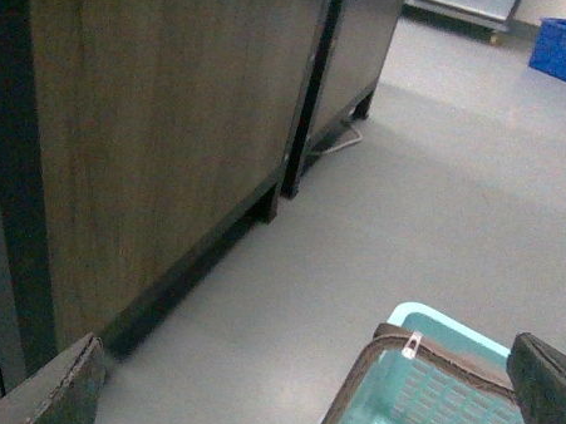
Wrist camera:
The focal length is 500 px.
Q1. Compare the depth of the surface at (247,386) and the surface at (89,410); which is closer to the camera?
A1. the surface at (89,410)

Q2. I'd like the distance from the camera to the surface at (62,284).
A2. 0.452 m

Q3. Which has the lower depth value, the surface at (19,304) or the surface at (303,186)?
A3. the surface at (19,304)

